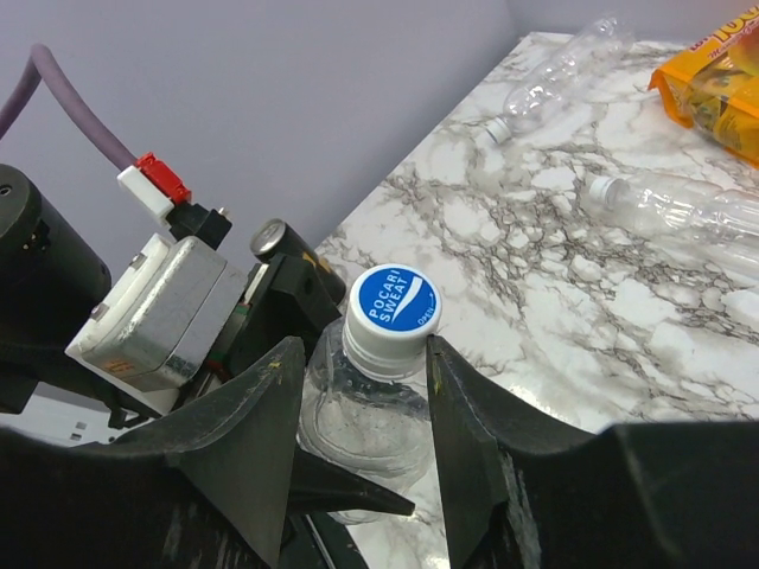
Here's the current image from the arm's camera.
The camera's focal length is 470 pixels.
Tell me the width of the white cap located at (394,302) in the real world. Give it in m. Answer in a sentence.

Side to side, the width of the white cap located at (394,302) is about 0.028 meters.

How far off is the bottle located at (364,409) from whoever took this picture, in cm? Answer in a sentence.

Along the camera's viewing axis, the bottle located at (364,409) is 17.6 centimeters out.

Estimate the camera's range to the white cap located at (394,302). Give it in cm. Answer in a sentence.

Looking through the camera, the white cap located at (394,302) is about 14.4 centimeters away.

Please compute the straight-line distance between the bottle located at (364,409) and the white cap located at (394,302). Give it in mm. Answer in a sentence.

From the bottle located at (364,409) to the white cap located at (394,302) it is 54 millimeters.

